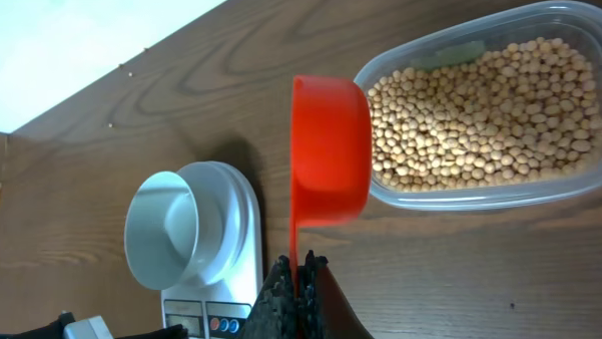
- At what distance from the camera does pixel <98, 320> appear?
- It's 23.6 cm away.
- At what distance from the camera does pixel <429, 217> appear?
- It's 27.7 cm away.
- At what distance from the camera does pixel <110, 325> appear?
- It's 47.6 cm away.
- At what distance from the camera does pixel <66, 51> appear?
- It's 53.5 cm away.
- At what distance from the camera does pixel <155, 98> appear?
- It's 51.2 cm away.
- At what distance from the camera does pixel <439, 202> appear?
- It's 21.2 cm away.
